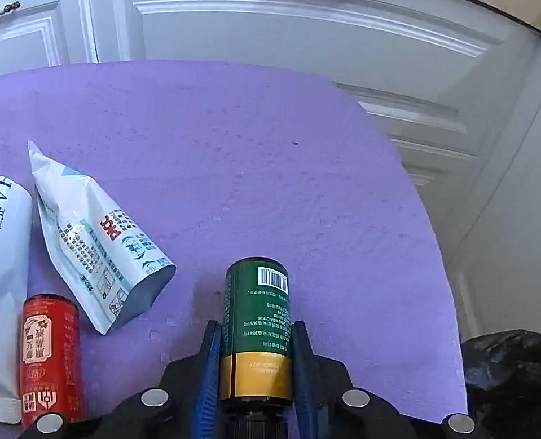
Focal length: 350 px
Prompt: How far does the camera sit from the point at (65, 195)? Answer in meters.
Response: 0.136 meters.

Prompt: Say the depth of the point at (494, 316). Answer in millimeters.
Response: 589 millimeters.

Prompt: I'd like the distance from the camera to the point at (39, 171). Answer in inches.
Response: 5.3 inches.

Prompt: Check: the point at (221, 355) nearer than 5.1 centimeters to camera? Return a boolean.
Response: False

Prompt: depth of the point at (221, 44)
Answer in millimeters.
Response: 528 millimeters.

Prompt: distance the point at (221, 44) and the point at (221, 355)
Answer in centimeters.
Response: 54.6 centimeters.

